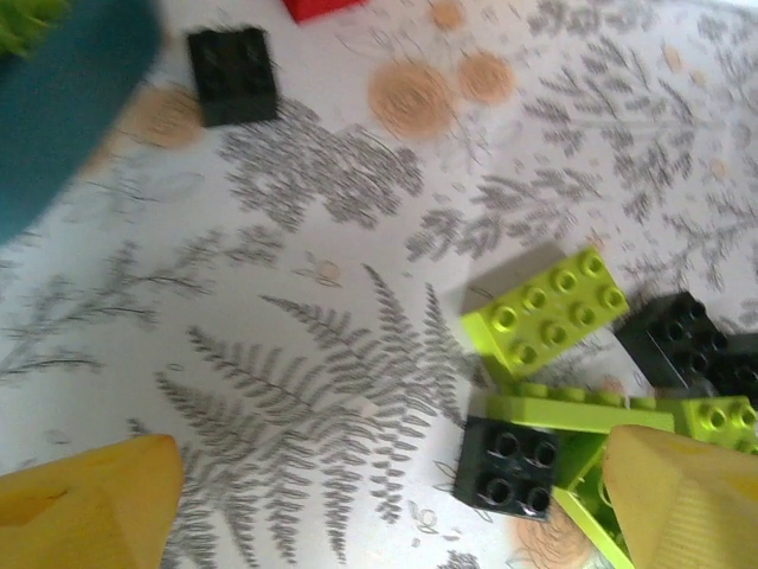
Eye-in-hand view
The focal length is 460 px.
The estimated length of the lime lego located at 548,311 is 65 millimeters.
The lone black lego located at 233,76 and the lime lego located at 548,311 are 155 millimeters apart.
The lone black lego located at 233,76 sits 177 millimeters from the camera.
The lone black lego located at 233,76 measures 29 millimeters across.
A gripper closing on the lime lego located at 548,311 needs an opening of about 32 millimeters.
